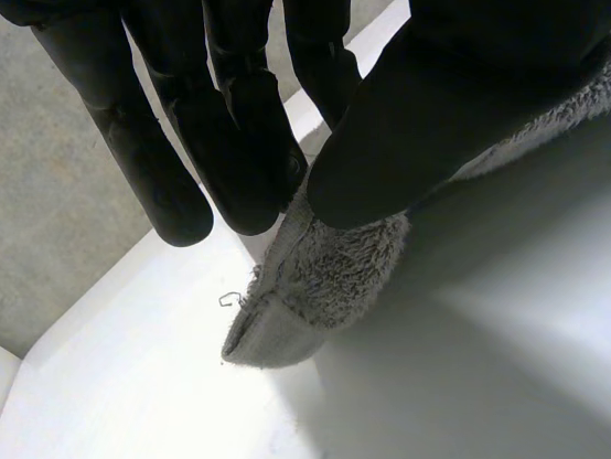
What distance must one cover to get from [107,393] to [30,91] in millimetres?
467

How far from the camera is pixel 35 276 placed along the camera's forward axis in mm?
645

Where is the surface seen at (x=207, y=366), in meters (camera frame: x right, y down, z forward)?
(-0.062, 0.088, 0.274)

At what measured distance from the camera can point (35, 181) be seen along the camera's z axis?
620 mm

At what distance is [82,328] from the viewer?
543mm

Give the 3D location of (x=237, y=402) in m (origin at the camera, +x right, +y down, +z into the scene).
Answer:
(-0.036, 0.092, 0.228)

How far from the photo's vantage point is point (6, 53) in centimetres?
57.7

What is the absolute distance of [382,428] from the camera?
16.0cm

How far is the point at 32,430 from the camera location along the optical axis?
400 mm

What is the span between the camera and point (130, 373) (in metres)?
0.344

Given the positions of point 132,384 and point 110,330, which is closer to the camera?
point 132,384

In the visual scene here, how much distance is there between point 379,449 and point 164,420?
159 millimetres

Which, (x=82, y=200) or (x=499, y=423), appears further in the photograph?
(x=82, y=200)

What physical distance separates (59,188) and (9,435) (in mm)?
344

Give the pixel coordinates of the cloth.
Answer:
[319, 280]

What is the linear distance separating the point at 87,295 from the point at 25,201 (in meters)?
0.163

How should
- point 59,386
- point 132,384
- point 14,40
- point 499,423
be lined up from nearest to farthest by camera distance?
point 499,423 → point 132,384 → point 59,386 → point 14,40

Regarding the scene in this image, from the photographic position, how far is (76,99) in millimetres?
620
